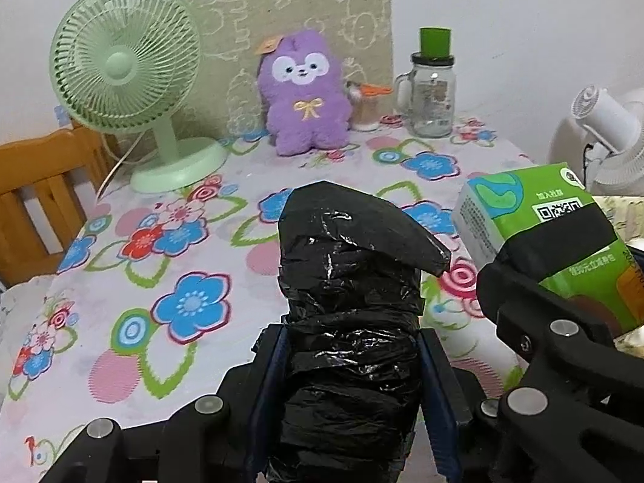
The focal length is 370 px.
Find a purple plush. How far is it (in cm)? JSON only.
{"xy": [298, 79], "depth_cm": 56.0}
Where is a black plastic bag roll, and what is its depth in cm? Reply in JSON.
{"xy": [355, 256], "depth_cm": 10.5}
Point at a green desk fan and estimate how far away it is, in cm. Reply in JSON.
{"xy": [126, 46], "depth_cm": 35.7}
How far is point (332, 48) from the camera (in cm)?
63.9
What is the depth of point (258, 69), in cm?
62.8
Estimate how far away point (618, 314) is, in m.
0.10
